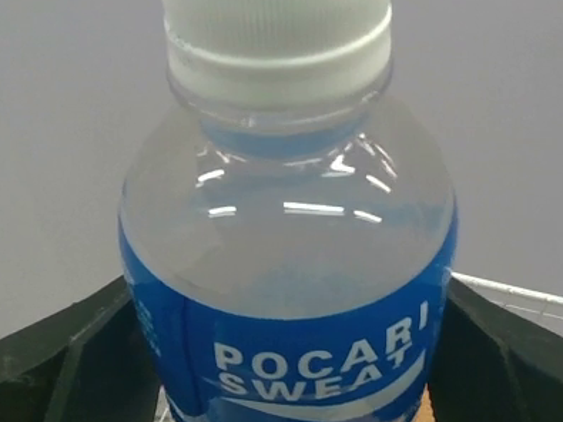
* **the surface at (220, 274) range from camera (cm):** 9
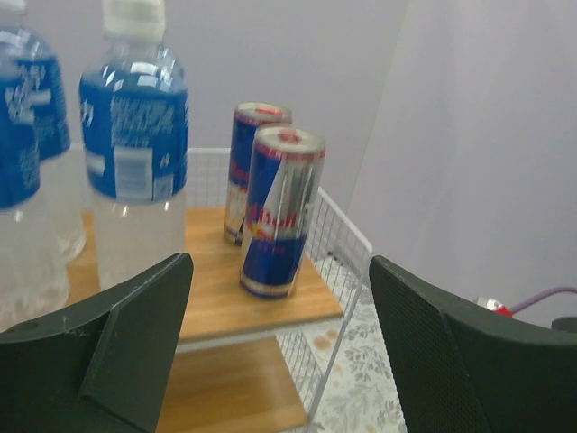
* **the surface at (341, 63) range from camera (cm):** 77
